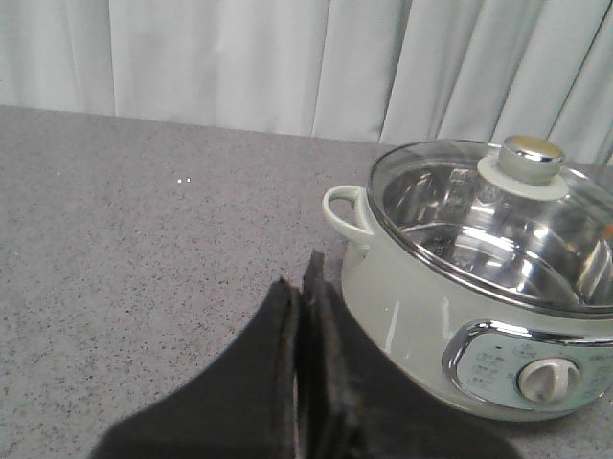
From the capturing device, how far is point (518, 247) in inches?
19.02

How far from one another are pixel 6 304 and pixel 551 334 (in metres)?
0.440

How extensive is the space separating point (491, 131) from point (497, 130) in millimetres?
11

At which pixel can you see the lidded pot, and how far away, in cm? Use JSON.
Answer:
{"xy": [450, 316], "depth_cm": 32.1}

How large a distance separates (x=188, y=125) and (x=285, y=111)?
16.1cm

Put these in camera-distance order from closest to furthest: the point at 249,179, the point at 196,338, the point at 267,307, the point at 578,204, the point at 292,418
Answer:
the point at 292,418 → the point at 267,307 → the point at 196,338 → the point at 578,204 → the point at 249,179

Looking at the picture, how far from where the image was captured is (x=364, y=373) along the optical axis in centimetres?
7.7

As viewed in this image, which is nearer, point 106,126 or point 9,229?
point 9,229

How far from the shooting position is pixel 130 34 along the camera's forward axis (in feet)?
2.251

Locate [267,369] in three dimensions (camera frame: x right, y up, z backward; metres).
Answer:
(-0.006, -0.026, -0.076)

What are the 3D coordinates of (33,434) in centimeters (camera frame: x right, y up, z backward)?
(-19.1, -15.8, -32.9)

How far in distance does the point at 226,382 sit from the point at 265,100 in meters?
0.717

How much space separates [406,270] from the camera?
0.337m

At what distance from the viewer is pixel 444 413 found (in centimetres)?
6.5

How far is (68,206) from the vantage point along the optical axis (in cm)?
55.1

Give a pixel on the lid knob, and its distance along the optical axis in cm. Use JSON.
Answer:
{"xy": [533, 154], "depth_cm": 35.0}

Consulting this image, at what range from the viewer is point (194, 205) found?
0.582 m

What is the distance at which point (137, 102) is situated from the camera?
0.750 metres
